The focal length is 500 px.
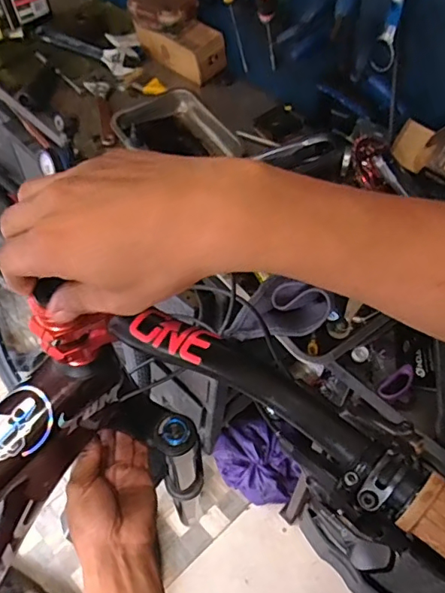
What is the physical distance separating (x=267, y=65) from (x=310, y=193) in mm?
923

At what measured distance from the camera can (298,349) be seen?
624 mm

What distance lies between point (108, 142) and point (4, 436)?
30.35 inches

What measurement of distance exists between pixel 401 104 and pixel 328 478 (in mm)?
736

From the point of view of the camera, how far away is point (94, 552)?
1.366ft

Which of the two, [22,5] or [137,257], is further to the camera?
[22,5]

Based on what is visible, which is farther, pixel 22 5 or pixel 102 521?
pixel 22 5

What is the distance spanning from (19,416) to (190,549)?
1.14 m

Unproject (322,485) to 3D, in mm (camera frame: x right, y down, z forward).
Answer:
(61, 116, 298)

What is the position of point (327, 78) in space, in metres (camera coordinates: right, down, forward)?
(0.193, -0.394, 0.939)

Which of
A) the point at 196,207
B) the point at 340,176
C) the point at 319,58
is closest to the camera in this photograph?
the point at 196,207

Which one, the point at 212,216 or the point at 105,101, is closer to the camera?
the point at 212,216

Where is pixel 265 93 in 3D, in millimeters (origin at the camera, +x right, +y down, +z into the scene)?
(96, -436, 1122)

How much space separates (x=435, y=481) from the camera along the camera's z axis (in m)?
0.26

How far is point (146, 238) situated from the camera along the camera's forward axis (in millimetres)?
246

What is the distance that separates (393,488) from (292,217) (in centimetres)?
15.8

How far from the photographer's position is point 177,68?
3.864 feet

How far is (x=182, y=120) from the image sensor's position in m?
1.07

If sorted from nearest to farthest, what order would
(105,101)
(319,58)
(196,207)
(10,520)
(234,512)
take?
(196,207) → (10,520) → (319,58) → (105,101) → (234,512)

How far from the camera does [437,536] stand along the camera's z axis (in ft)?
0.82

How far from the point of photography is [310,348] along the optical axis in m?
0.65

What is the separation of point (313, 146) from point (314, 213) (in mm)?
661

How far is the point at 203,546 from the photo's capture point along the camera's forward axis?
135.5cm
